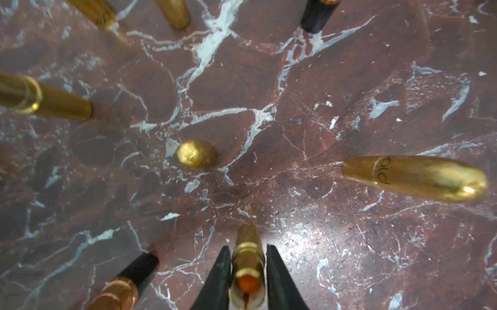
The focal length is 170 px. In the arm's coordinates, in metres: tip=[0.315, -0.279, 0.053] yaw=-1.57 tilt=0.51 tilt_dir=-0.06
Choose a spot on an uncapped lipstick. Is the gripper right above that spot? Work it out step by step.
Uncapped lipstick: pixel (247, 268)
Where the gripper would land: (248, 252)
Offset right in the image ≈ -0.001 m
Offset up in the image ≈ 0.000 m
Image right, in the arm's axes = (cos(yaw), sin(yaw)) = (cos(-1.57), sin(-1.57)) = (0.001, -1.000)
Image up, in the arm's axes = (-sin(yaw), cos(yaw)) = (1.000, 0.001)
Move = offset right · image right + offset up · image up = -0.001 · (0.001, -1.000) + 0.000 · (1.000, 0.001) = (0.000, 0.001) m
Target = tip + move = (0.315, -0.279) + (0.000, 0.001) = (0.315, -0.278) m
Length of the move = √(0.000² + 0.001²) = 0.001 m
Lined up (within 0.02 m)? 0.001 < 0.02, so yes
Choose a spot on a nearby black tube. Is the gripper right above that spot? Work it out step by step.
Nearby black tube: pixel (140, 268)
Where the gripper would land: (248, 252)
Offset right in the image ≈ -0.071 m
Offset up in the image ≈ -0.020 m
Image right, in the arm's axes = (cos(yaw), sin(yaw)) = (cos(-1.57), sin(-1.57)) = (0.001, -1.000)
Image up, in the arm's axes = (-sin(yaw), cos(yaw)) = (1.000, 0.001)
Move = offset right · image right + offset up · image up = -0.071 · (0.001, -1.000) + (-0.020) · (1.000, 0.001) = (-0.020, 0.071) m
Target = tip + move = (0.315, -0.279) + (-0.020, 0.071) = (0.295, -0.208) m
Length of the move = √((-0.020)² + 0.071²) = 0.074 m
Lined up (within 0.02 m)? 0.074 ≥ 0.02, so no
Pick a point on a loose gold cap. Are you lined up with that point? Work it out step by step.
Loose gold cap: pixel (195, 157)
Where the gripper would land: (248, 252)
Offset right in the image ≈ -0.030 m
Offset up in the image ≈ 0.049 m
Image right, in the arm's axes = (cos(yaw), sin(yaw)) = (cos(-1.57), sin(-1.57)) = (0.001, -1.000)
Image up, in the arm's axes = (-sin(yaw), cos(yaw)) = (1.000, 0.001)
Move = offset right · image right + offset up · image up = -0.030 · (0.001, -1.000) + 0.049 · (1.000, 0.001) = (0.049, 0.030) m
Target = tip + move = (0.315, -0.279) + (0.049, 0.030) = (0.364, -0.249) m
Length of the move = √(0.049² + 0.030²) = 0.057 m
Lined up (within 0.02 m)? 0.057 ≥ 0.02, so no
